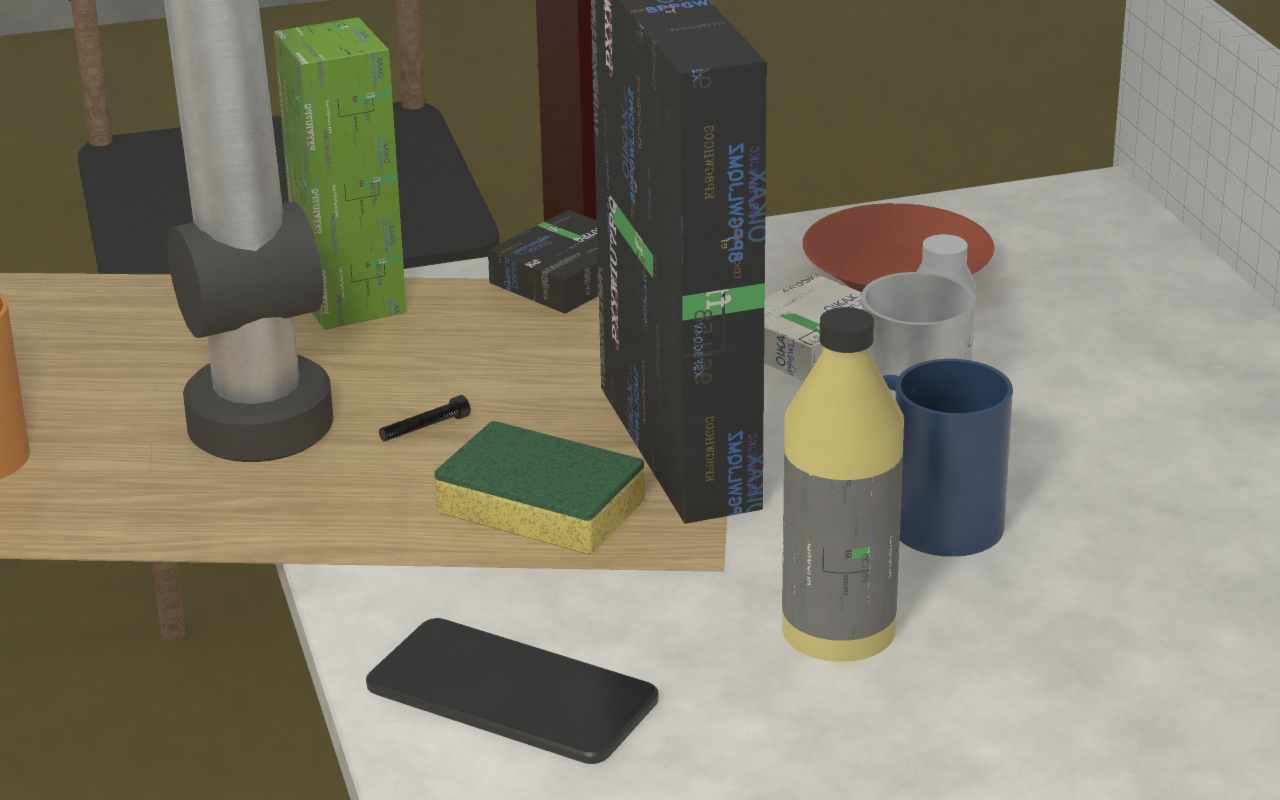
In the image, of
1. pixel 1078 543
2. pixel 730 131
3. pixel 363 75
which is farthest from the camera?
pixel 363 75

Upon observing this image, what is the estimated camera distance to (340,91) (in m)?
1.830

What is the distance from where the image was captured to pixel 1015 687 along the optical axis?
1.522 m

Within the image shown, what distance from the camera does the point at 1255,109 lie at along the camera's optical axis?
1.903m

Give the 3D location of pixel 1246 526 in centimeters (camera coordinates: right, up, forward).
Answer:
(38.1, -8.0, 166.6)

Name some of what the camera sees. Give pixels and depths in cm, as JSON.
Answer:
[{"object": "mug", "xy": [953, 455], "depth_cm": 160.6}, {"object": "bottle", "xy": [842, 499], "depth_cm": 149.1}]

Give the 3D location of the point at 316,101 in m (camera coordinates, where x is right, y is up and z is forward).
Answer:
(-0.223, 0.206, 1.826)

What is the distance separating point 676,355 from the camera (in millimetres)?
1630

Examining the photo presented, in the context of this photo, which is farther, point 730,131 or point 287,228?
point 287,228

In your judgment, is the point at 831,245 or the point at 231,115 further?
the point at 831,245

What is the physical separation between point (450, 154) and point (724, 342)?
5.083 feet

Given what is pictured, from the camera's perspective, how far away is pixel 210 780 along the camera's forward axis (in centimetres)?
283.9

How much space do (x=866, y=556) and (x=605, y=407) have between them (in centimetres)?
34.3

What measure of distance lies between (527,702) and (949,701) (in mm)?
240

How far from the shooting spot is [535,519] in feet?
5.425

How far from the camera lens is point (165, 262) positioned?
9.478 ft

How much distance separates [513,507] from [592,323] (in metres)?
0.287

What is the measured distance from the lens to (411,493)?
5.625 ft
